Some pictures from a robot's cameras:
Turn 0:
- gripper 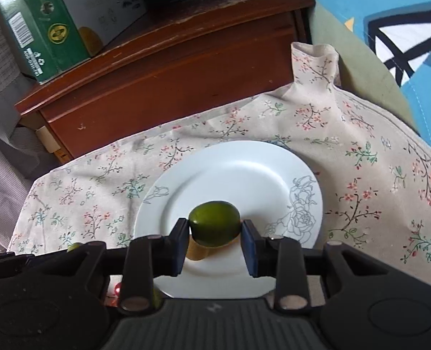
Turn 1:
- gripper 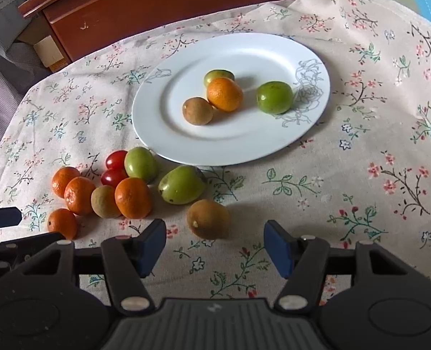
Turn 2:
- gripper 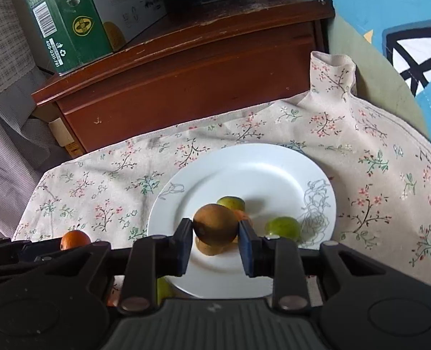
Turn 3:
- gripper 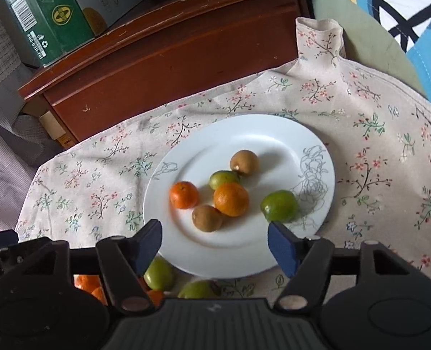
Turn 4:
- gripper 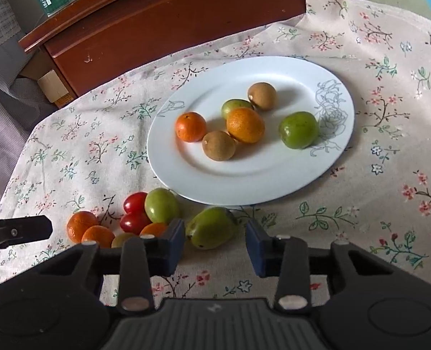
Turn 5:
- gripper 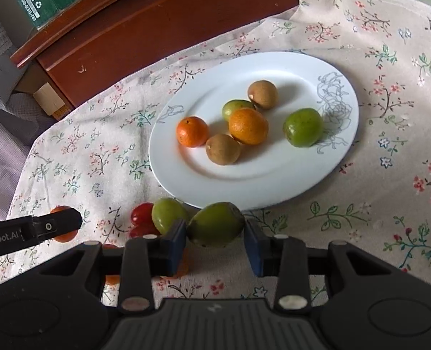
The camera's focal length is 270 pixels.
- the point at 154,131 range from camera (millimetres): 276
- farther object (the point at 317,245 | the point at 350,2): point at 350,2
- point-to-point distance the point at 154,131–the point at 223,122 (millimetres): 74
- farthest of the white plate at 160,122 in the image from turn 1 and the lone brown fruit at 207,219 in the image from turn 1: white plate
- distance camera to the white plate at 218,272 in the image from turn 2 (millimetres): 239
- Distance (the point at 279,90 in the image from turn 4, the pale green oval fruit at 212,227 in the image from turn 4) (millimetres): 171
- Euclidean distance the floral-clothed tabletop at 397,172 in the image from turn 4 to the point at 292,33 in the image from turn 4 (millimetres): 256
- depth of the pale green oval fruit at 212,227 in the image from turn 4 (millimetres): 175
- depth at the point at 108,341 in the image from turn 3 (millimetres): 44
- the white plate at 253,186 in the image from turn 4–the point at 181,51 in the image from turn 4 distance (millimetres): 279
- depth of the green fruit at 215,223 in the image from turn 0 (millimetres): 139
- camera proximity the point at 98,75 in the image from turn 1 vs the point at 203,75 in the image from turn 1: point at 203,75 in the image from turn 1
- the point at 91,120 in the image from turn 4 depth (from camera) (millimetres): 368
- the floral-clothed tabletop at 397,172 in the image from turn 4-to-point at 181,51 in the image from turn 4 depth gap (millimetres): 211
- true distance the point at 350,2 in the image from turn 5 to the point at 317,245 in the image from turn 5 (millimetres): 251
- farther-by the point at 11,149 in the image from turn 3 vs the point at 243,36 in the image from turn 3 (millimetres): 157
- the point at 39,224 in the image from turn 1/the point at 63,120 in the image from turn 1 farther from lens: point at 63,120 in the image from turn 1
